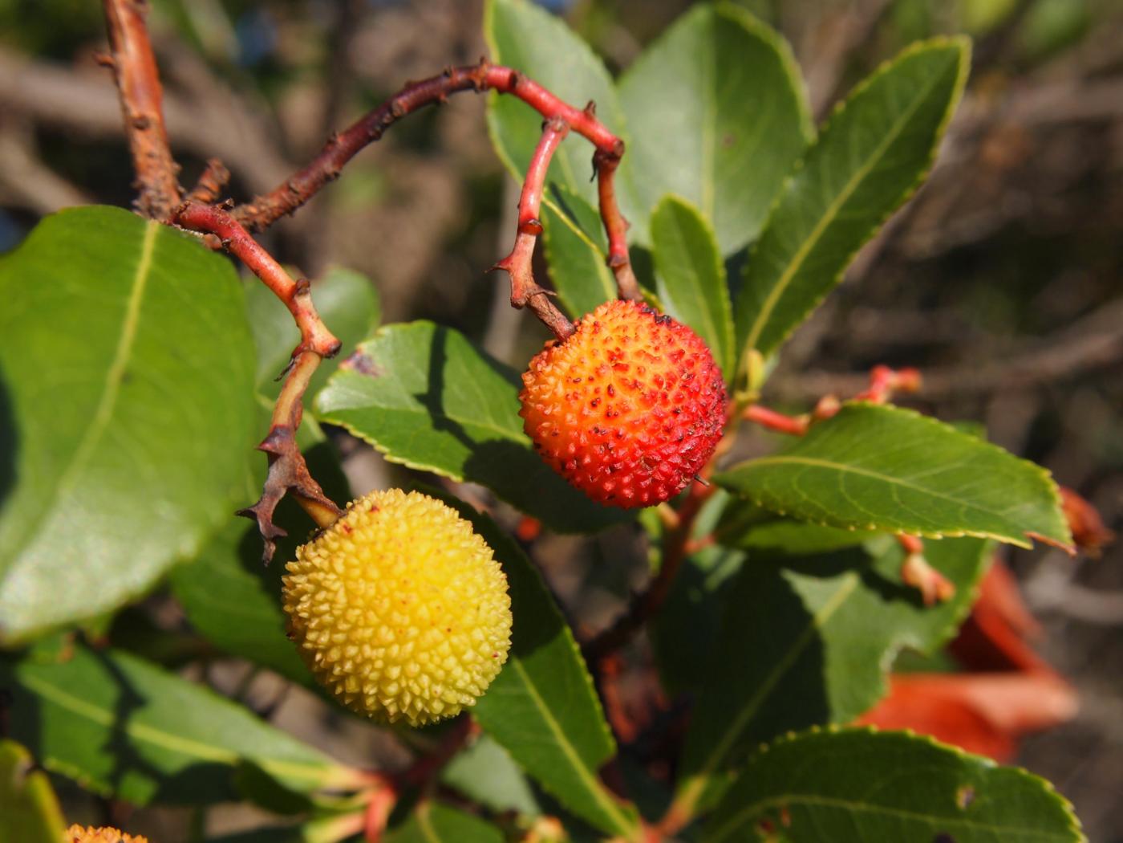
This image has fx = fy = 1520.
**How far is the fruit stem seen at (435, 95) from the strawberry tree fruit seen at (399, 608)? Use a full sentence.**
A straight line from the fruit stem seen at (435, 95) to the strawberry tree fruit seen at (399, 608) would be 4.5 centimetres long.

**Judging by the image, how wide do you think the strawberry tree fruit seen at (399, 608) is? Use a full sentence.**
The physical width of the strawberry tree fruit seen at (399, 608) comes out to 1.9 centimetres.

